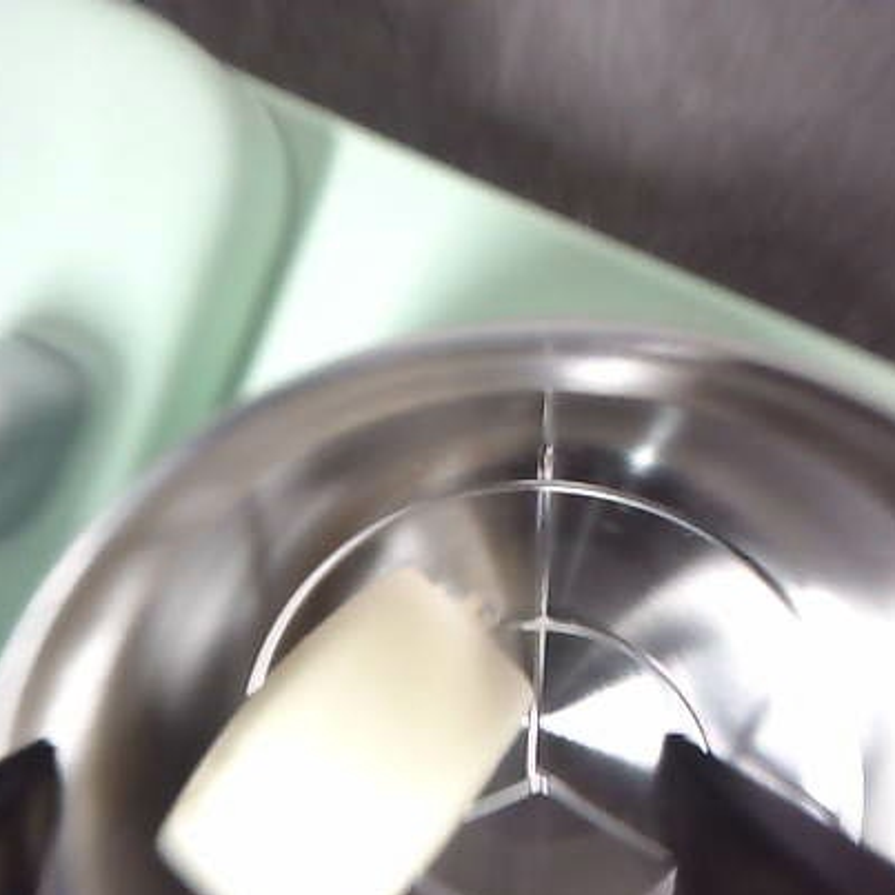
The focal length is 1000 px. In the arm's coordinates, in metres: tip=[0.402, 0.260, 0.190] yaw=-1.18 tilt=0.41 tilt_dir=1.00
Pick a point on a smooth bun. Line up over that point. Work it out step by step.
Smooth bun: pixel (318, 811)
Spot straight below the gripper: (400, 727)
Error right in the picture ≈ -0.012 m
Error up in the picture ≈ -0.013 m
Picture right, in the arm's axes = (cos(yaw), sin(yaw)) = (cos(-1.18), sin(-1.18)) = (0.381, -0.925)
Picture up, in the arm's axes = (-sin(yaw), cos(yaw)) = (0.925, 0.381)
Move = error right · picture right + error up · picture up = -0.012 · (0.381, -0.925) + (-0.013) · (0.925, 0.381) = (-0.017, 0.006) m
Target = tip + move = (0.402, 0.260) + (-0.017, 0.006) = (0.385, 0.266) m
Length of the move = √((-0.017)² + 0.006²) = 0.018 m
Lined up before moving (within 0.02 m)? 0.018 < 0.02, so yes
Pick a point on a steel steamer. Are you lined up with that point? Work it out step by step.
Steel steamer: pixel (674, 622)
Spot straight below the gripper: (400, 727)
Error right in the picture ≈ 0.039 m
Error up in the picture ≈ 0.014 m
Picture right, in the arm's axes = (cos(yaw), sin(yaw)) = (cos(-1.18), sin(-1.18)) = (0.381, -0.925)
Picture up, in the arm's axes = (-sin(yaw), cos(yaw)) = (0.925, 0.381)
Move = error right · picture right + error up · picture up = 0.039 · (0.381, -0.925) + 0.014 · (0.925, 0.381) = (0.028, -0.031) m
Target = tip + move = (0.402, 0.260) + (0.028, -0.031) = (0.430, 0.229) m
Length of the move = √(0.028² + (-0.031)²) = 0.042 m
Lined up (within 0.02 m)? 0.042 ≥ 0.02, so no
